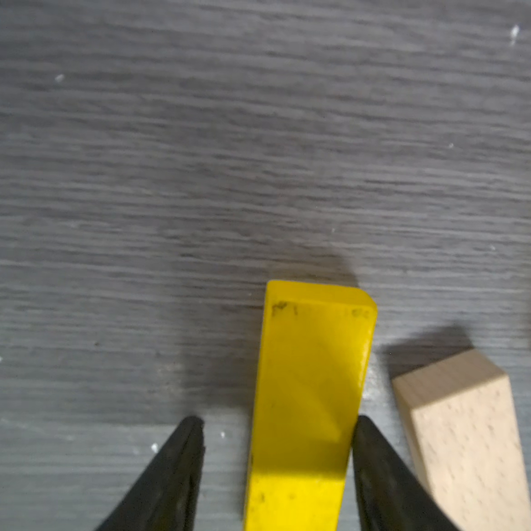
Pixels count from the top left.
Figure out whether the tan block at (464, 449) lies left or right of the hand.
right
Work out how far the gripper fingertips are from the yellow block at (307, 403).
1.0in
